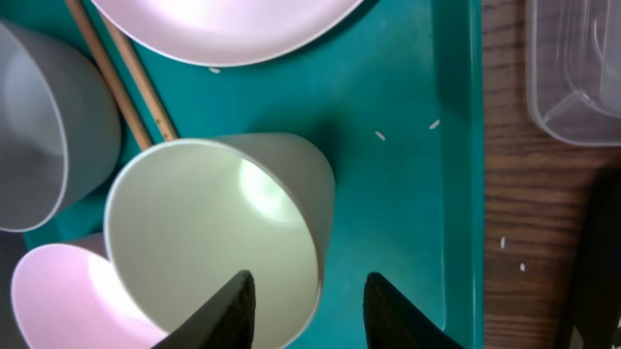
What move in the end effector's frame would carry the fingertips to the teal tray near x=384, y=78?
right 3.7cm, up 5.0cm and forward 8.6cm
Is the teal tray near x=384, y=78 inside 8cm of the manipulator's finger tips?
no
